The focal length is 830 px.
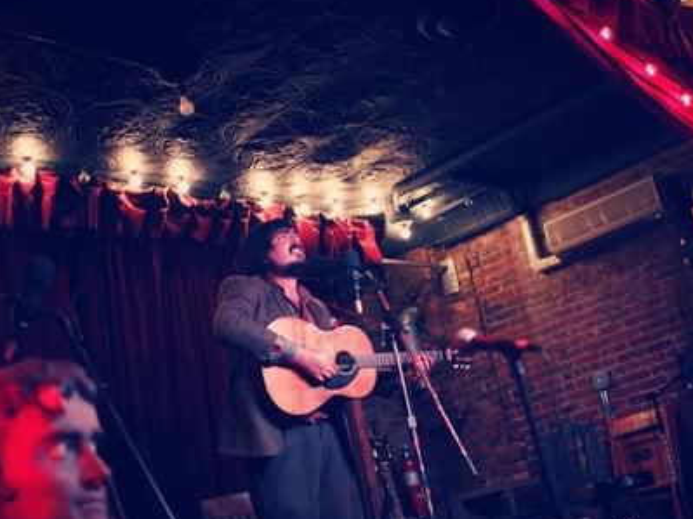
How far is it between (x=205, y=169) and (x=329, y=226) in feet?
4.97

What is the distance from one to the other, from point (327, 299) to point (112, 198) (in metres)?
2.33

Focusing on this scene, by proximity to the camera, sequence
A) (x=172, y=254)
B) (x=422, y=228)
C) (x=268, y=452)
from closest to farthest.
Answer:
(x=268, y=452) → (x=172, y=254) → (x=422, y=228)

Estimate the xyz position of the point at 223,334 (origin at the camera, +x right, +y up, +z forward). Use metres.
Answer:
(-0.58, -0.35, 3.95)

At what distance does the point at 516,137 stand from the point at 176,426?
3.55 meters

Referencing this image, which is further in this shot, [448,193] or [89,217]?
[448,193]

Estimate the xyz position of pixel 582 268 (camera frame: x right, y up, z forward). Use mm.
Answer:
(2122, -79, 7352)

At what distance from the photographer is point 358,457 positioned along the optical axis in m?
6.90

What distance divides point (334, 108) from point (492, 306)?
2910mm

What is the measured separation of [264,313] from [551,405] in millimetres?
4122

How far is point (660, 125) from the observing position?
6.81 meters

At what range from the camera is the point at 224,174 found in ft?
22.3

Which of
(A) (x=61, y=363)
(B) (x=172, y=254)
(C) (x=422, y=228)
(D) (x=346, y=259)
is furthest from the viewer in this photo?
(C) (x=422, y=228)

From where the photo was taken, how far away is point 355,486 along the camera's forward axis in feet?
13.0

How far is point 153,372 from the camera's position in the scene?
6420 mm

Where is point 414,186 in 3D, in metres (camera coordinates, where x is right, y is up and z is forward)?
(0.63, 0.67, 7.64)

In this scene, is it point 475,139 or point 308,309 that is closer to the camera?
point 308,309

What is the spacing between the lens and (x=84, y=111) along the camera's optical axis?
212 inches

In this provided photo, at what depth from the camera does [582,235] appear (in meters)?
7.17

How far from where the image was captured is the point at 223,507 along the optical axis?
5380mm

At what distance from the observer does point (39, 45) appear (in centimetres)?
457

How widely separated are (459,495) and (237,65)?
3.95 metres
